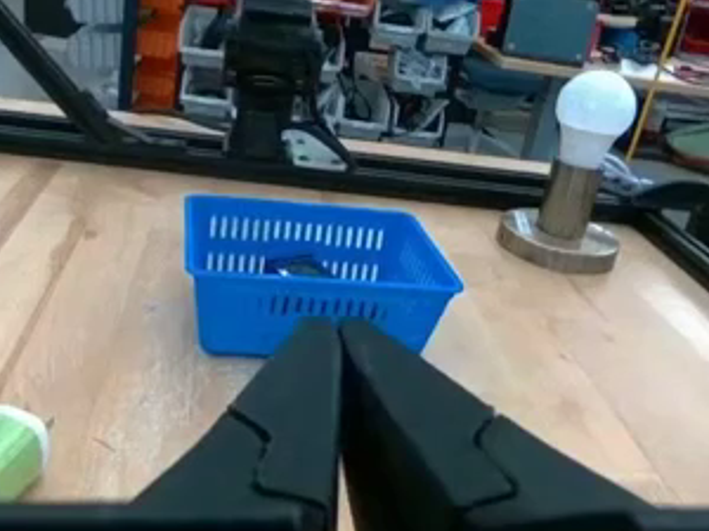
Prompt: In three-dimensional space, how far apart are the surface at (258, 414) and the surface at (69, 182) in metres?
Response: Around 0.60 m.

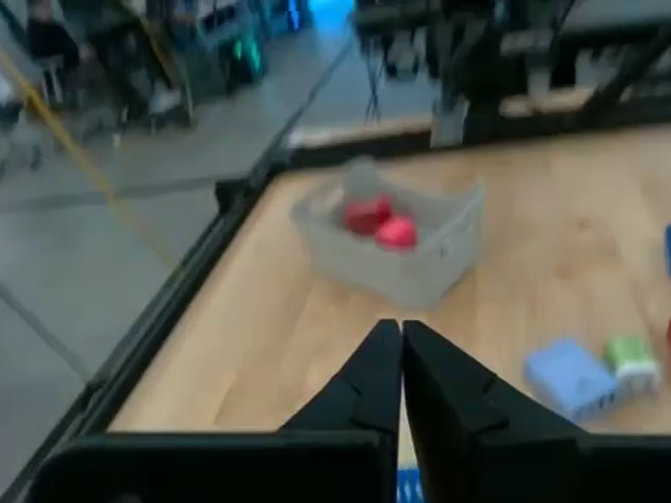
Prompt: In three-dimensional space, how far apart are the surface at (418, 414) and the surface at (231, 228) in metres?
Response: Around 0.63 m.

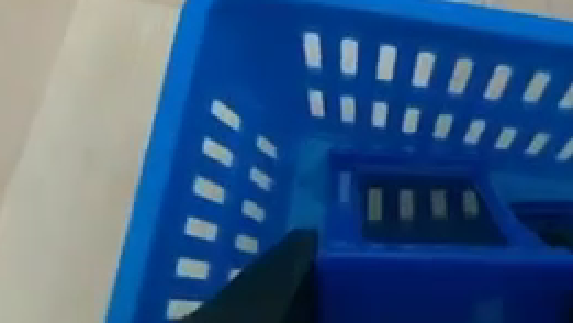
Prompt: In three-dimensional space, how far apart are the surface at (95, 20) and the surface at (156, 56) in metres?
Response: Around 0.02 m.

